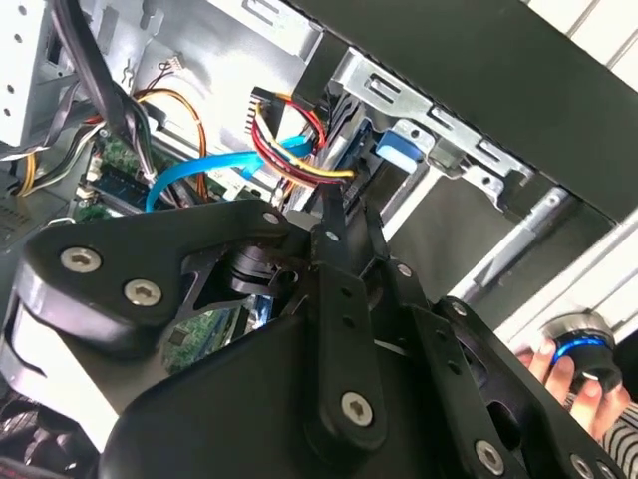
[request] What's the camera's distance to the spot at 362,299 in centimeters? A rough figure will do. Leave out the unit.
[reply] 9
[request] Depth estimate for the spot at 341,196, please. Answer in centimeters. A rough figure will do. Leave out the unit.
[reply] 15
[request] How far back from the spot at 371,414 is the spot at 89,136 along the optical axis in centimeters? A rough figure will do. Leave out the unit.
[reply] 23
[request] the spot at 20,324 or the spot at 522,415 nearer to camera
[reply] spot at 20,324
